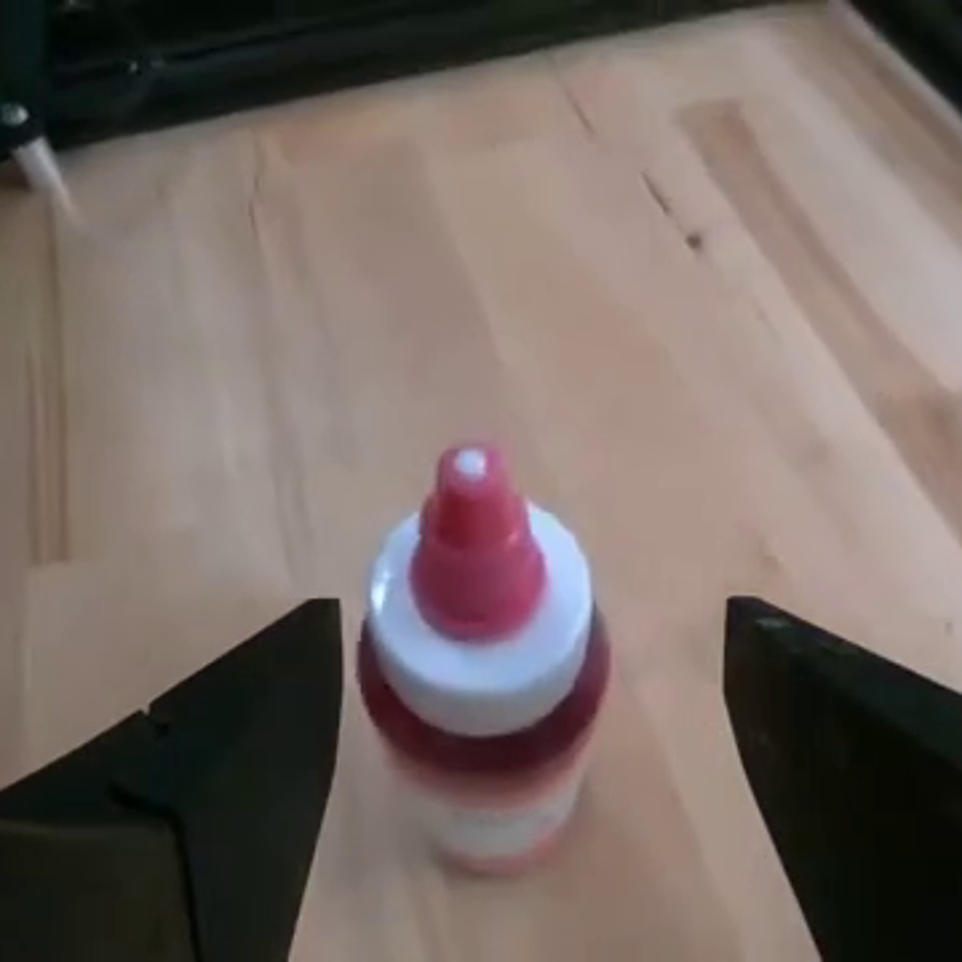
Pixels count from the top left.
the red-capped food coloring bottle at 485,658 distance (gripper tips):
1.4cm
